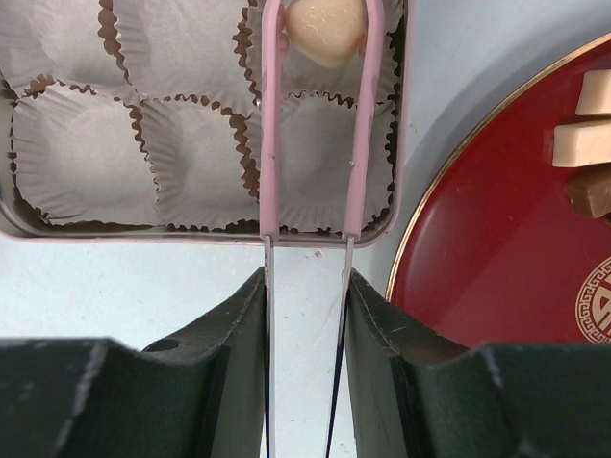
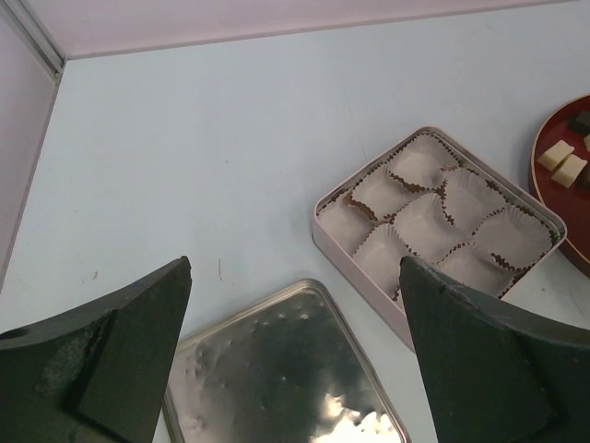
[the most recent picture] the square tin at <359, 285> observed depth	35.2 centimetres
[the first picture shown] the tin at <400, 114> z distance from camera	15.3 centimetres
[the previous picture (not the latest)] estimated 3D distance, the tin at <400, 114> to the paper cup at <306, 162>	5.8 centimetres
